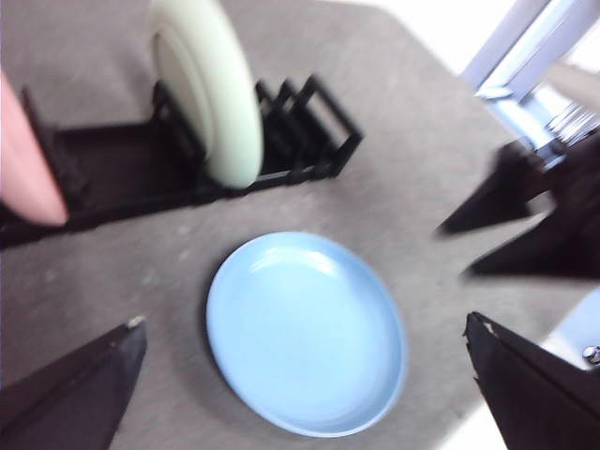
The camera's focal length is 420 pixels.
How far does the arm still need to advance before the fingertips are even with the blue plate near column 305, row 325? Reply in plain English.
25.2 centimetres from the fingertips.
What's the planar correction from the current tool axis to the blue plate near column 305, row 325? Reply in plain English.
Shift 0.3 centimetres to the left and 16.8 centimetres down.
